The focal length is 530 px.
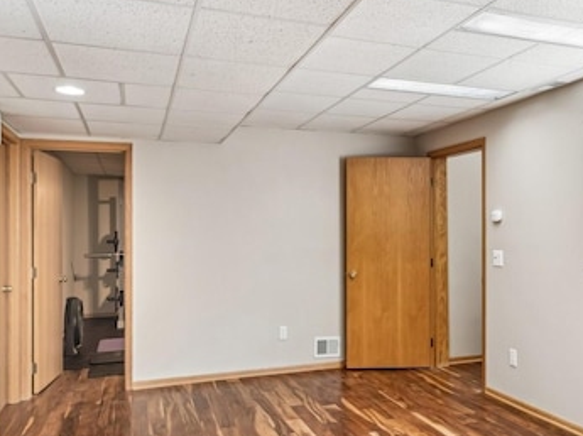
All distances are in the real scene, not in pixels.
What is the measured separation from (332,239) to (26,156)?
275cm

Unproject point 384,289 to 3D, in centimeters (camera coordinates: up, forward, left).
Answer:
(-70, 512, -92)

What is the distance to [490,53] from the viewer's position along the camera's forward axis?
2822 mm

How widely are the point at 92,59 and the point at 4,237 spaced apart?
2154 mm

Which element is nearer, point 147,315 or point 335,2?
point 335,2

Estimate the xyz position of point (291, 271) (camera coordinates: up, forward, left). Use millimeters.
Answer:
(-520, 5170, -14)

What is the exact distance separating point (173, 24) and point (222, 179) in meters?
2.69

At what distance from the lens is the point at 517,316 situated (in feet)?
12.7

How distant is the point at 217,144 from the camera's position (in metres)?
5.06

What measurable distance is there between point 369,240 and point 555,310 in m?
1.97

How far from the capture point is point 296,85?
3.54 metres

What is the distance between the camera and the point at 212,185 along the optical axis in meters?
5.03

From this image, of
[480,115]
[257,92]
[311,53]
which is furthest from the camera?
[480,115]

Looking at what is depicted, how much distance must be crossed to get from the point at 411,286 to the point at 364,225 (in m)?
0.76

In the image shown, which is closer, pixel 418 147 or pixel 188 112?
pixel 188 112

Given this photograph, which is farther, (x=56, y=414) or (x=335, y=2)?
(x=56, y=414)

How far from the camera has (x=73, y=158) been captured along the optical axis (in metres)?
6.79

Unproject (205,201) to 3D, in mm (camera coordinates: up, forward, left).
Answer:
(140, 5009, 773)

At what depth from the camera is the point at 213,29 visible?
247cm

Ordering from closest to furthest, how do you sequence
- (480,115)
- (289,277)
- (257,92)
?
(257,92), (480,115), (289,277)

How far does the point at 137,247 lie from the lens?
4.83m

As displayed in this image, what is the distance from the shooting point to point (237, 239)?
507 centimetres

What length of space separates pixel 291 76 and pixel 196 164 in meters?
1.92
